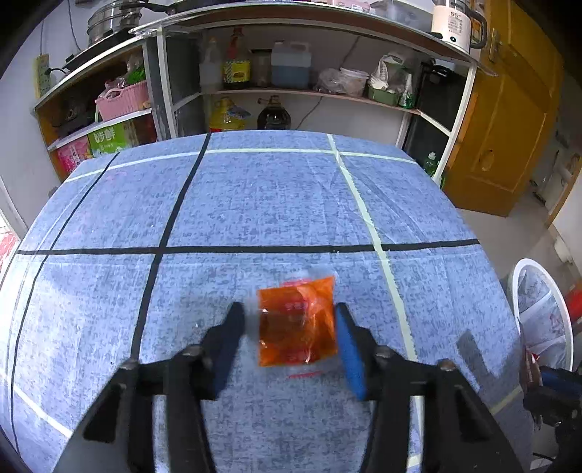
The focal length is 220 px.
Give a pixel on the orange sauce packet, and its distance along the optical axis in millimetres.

x=297, y=322, 110 millimeters

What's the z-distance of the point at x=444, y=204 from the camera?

Around 211 millimeters.

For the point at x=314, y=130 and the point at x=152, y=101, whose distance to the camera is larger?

The point at x=314, y=130.

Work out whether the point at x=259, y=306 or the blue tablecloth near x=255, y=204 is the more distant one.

The blue tablecloth near x=255, y=204.

